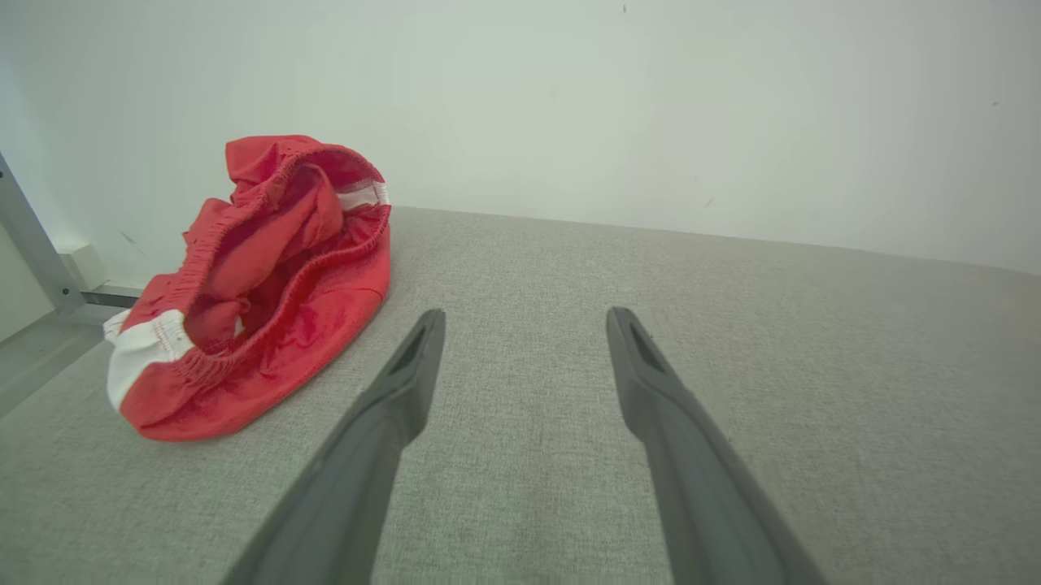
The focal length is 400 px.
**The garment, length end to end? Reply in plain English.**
Estimated 0.204 meters.

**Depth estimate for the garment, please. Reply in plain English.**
I'd estimate 0.247 meters.

